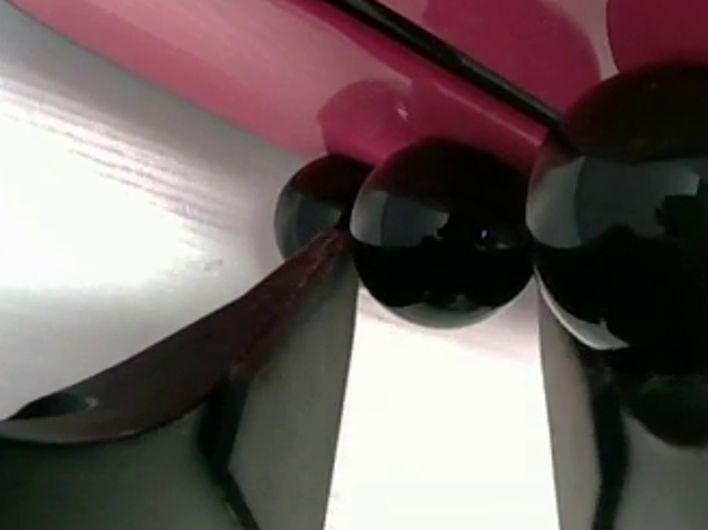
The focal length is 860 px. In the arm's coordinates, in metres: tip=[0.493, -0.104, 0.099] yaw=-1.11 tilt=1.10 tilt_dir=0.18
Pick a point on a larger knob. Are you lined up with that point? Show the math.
Larger knob: at (683, 211)
Spot straight below the gripper: (443, 253)
Offset right in the picture ≈ -0.008 m (measured in the arm's xy plane; from this camera angle, the point appears right of the landing spot)
Offset up in the picture ≈ 0.002 m
Picture right, in the arm's axes = (cos(yaw), sin(yaw)) = (cos(-1.11), sin(-1.11)) = (0.445, -0.896)
Picture up, in the arm's axes = (-sin(yaw), cos(yaw)) = (0.896, 0.445)
Move = offset right × picture right + offset up × picture up = -0.008 × (0.445, -0.896) + 0.002 × (0.896, 0.445) = (-0.002, 0.008) m
Goal = tip + move = (0.493, -0.104) + (-0.002, 0.008) = (0.491, -0.096) m
Distance to move = √((-0.002)² + 0.008²) = 0.008 m
Lined up (within 0.02 m)? 0.008 < 0.02, so yes
